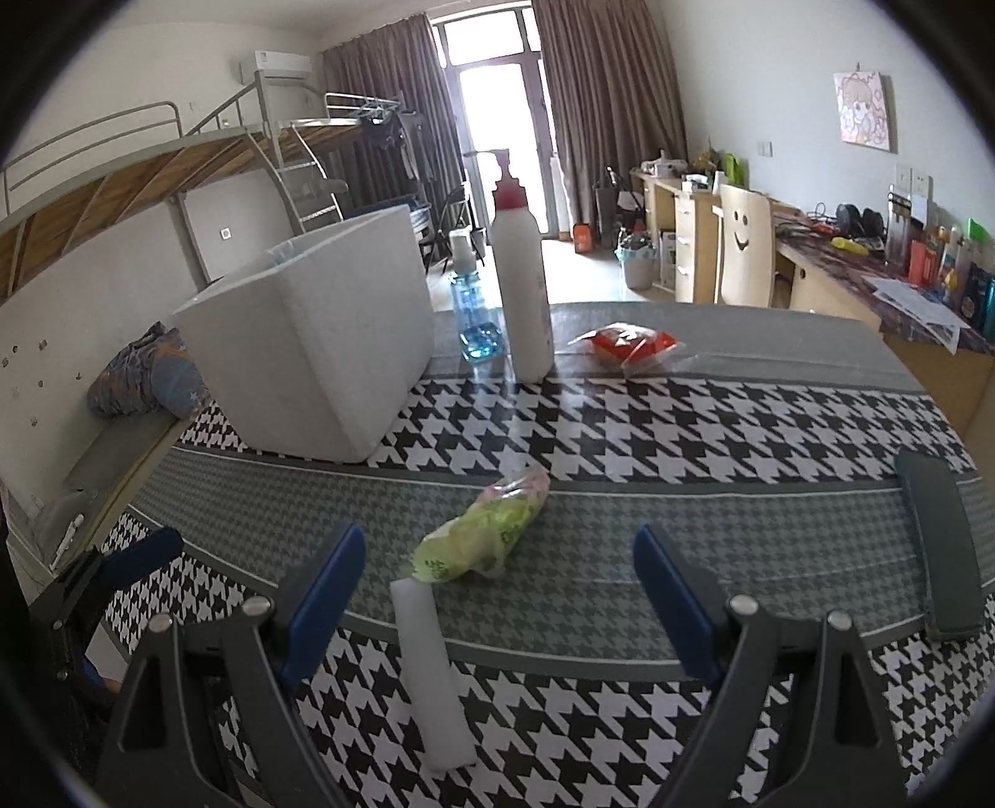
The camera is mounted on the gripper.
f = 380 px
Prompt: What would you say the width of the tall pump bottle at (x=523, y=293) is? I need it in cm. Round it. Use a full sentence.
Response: Width-wise, the tall pump bottle at (x=523, y=293) comes in at 4 centimeters.

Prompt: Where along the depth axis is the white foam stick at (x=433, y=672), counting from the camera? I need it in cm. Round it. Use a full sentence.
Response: Relative to the camera, the white foam stick at (x=433, y=672) sits at a depth of 15 centimeters.

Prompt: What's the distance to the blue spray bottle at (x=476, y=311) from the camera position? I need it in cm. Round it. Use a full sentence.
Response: The camera is separated from the blue spray bottle at (x=476, y=311) by 34 centimeters.

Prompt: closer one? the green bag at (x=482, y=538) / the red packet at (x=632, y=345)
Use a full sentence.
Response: Looking at the green bag at (x=482, y=538) and the red packet at (x=632, y=345), what sits nearer the lens is the green bag.

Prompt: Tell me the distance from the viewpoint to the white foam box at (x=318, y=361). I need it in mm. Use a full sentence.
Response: The distance from the camera to the white foam box at (x=318, y=361) is 225 millimeters.

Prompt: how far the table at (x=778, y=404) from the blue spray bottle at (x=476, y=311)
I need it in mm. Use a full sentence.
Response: The actual distance between the table at (x=778, y=404) and the blue spray bottle at (x=476, y=311) is close to 282 millimeters.

